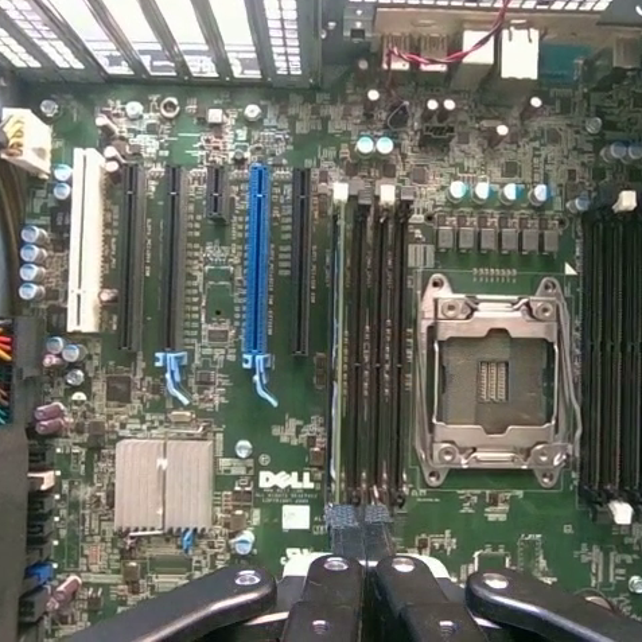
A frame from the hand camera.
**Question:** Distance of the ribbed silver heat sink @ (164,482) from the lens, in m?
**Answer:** I'd say 0.251 m.

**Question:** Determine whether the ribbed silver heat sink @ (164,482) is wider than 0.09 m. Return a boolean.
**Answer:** False

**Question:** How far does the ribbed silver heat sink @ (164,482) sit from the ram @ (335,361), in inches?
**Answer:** approx 3.9 in

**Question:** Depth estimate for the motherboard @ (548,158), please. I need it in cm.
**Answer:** I'd estimate 26.6 cm.

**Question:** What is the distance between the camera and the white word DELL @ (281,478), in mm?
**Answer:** The white word DELL @ (281,478) sits about 259 mm away.

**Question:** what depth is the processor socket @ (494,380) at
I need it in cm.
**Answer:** About 26.0 cm from the camera.

